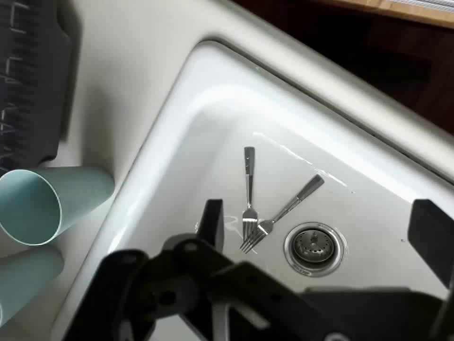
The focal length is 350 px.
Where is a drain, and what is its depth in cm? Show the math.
Pixel: (313, 244)
Edges: (287, 236), (340, 262)
Size in pixels = √((340 - 287)² + (262 - 236)²) = 59 px
Physical size ≈ 11.5 cm
Depth = focal length · physical size / size in pixels = 350 · 11.5 / 59 = 68.2 cm
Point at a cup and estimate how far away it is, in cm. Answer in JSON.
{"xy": [44, 197], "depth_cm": 45.1}
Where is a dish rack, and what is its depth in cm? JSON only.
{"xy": [32, 72], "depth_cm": 47.5}
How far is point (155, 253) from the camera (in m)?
0.682
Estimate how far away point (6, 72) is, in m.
0.427
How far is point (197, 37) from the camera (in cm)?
44.5
